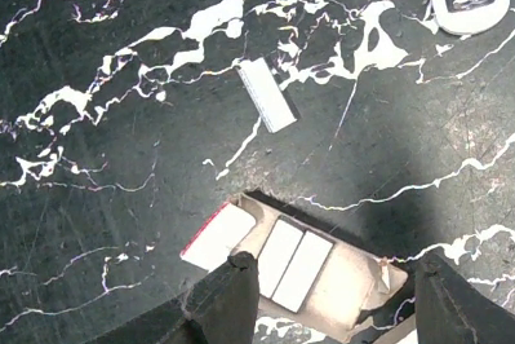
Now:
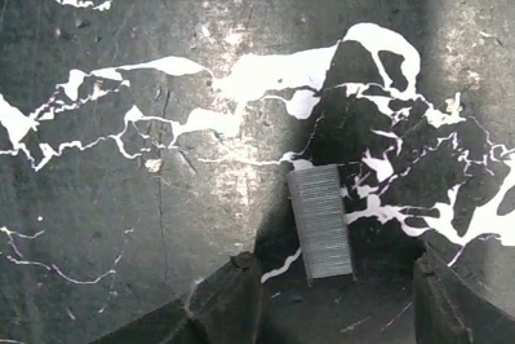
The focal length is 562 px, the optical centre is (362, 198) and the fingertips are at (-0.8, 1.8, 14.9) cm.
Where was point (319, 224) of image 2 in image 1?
[266, 96]
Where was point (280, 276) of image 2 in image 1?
[253, 139]
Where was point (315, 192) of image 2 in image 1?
[257, 77]
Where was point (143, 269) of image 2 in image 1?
[170, 166]
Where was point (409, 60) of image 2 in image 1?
out of view
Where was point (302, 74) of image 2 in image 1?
[229, 11]
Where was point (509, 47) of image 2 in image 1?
out of view
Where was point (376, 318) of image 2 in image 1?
[321, 147]
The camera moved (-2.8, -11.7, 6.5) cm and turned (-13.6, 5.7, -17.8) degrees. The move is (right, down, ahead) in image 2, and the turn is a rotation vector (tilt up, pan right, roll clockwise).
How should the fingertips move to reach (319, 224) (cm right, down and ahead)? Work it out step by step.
Match in image 1: (266, 96)
Lens distortion: small
Without the rotation = (266, 96) rotated by (13.6, -5.7, 17.8) degrees = (259, -90)
Disparity in y = -90 − 224 = -314 px
Pixels from centre = -90 − 198 = -288 px
Depth = (focal length × move down − pixels from centre × move ahead) / disparity = (562 × (-11.7) − (-288) × 6.5) / (-314) = (-6575.4 − (-1872)) / (-314) = -4703.4 / (-314) = 15.0 cm
Right of the camera = (x − centre x) × depth / focal length = (319 − 362) × 15.0 / 562 = -1.1 cm
Down from the camera = (y − centre y) × depth / focal length = (224 − 198) × 15.0 / 562 = 0.7 cm
From the fingertips = (right, down, depth) − fingertips = (-1.1, 0.7, 15.0) − (-0.8, 1.8, 14.9) = (-0.3, -1.1, 0.1) cm
Between the fingers? maybe
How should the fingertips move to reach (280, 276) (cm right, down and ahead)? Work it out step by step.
Match in image 1: (253, 139)
Lens distortion: small
Without the rotation = (253, 139) rotated by (13.6, -5.7, 17.8) degrees = (233, -46)
Disparity in y = -46 − 276 = -322 px
Pixels from centre = -46 − 198 = -244 px
Depth = (focal length × move down − pixels from centre × move ahead) / disparity = (562 × (-11.7) − (-244) × 6.5) / (-322) = (-6575.4 − (-1586)) / (-322) = -4989.4 / (-322) = 15.5 cm
Right of the camera = (x − centre x) × depth / focal length = (280 − 362) × 15.5 / 562 = -2.3 cm
Down from the camera = (y − centre y) × depth / focal length = (276 − 198) × 15.5 / 562 = 2.2 cm
From the fingertips = (right, down, depth) − fingertips = (-2.3, 2.2, 15.5) − (-0.8, 1.8, 14.9) = (-1.5, 0.4, 0.6) cm
Between the fingers? yes
